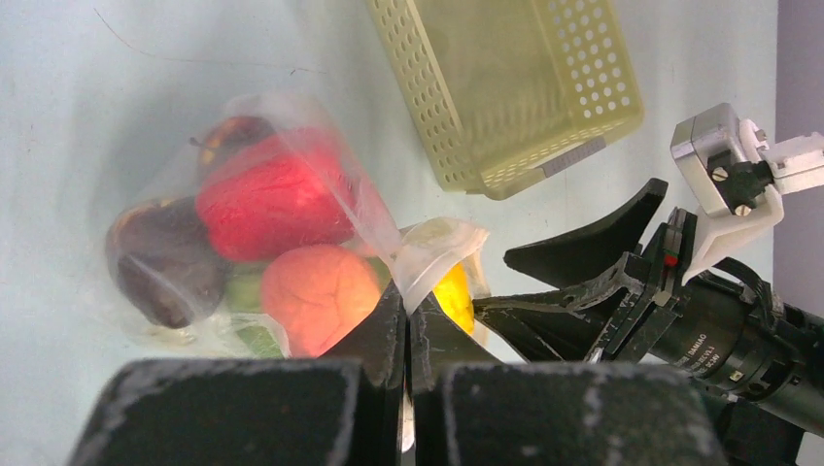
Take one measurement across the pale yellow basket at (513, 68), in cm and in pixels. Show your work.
True size ≈ 22.0 cm
Opposite edges: (409, 109), (618, 27)
Apparent size = √((618 - 409)² + (109 - 27)²) = 225 px
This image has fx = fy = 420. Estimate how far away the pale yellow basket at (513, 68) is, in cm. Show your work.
Distance = focal length × true size / apparent size = 420 × 22.0 / 225 = 41.1 cm
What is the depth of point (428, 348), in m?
0.085
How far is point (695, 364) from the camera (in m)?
0.219
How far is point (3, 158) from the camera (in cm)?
27.8
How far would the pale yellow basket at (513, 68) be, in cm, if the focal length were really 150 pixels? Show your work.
Distance = focal length × true size / apparent size = 150 × 22.0 / 225 = 14.7 cm
